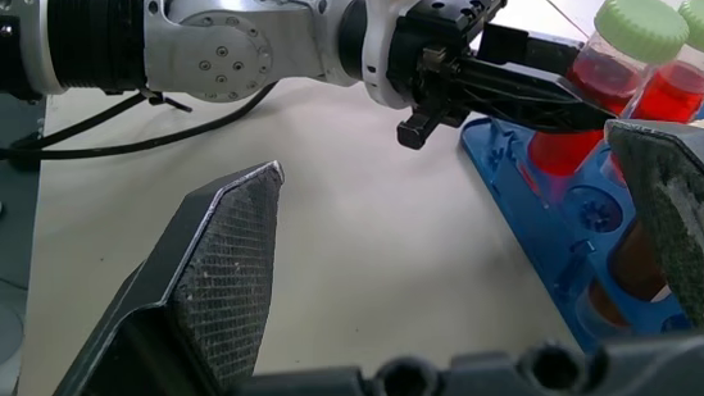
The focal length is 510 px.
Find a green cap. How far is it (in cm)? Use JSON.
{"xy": [636, 23], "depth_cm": 19.2}
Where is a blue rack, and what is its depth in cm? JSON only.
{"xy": [568, 222], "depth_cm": 23.6}
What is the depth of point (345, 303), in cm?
23.6
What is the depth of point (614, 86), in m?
0.207
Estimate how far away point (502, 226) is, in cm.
28.0
